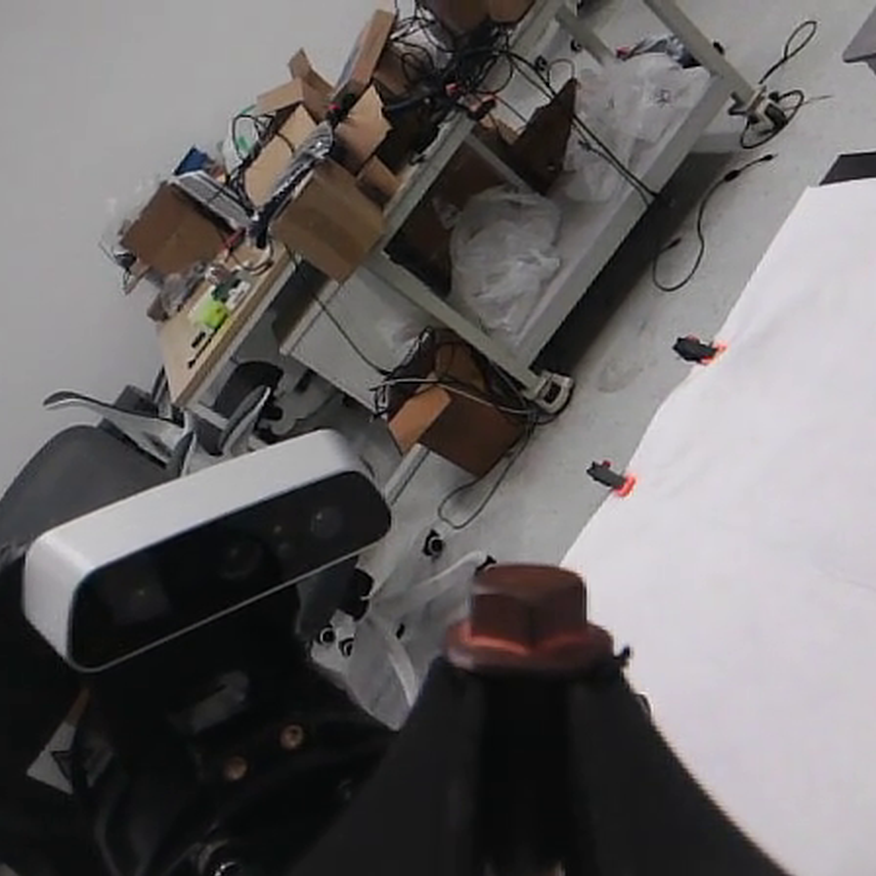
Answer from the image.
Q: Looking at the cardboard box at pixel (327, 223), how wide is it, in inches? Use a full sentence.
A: The cardboard box at pixel (327, 223) is approximately 7.5 in in width.
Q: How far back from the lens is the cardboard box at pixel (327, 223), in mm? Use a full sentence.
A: The camera sees the cardboard box at pixel (327, 223) at a depth of 2007 mm.
